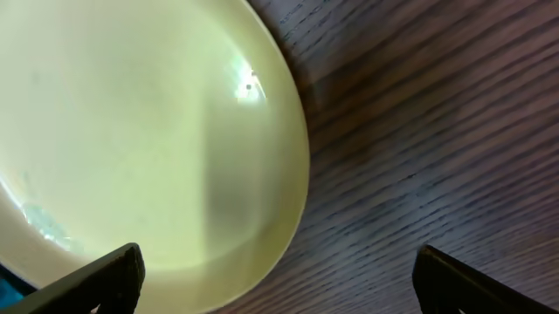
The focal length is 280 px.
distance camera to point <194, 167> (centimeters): 13.6
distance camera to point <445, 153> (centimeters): 12.2
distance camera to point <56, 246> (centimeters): 16.1
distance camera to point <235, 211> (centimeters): 14.0
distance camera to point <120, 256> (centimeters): 8.3
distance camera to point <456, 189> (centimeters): 12.6
